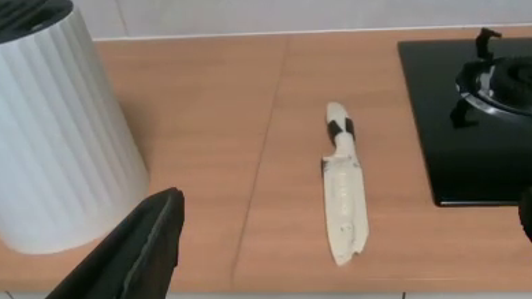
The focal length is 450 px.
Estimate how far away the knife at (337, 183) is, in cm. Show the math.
Physical span ≈ 4.3 cm
Edge pixels: (322, 185), (363, 180)
Apparent span = √((363 − 322)² + (185 − 180)²) = 41 px
Depth = focal length × physical span / apparent span = 450 × 4.3 / 41 = 47.2 cm
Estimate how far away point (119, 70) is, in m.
0.737
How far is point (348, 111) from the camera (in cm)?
58.9
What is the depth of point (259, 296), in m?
0.385
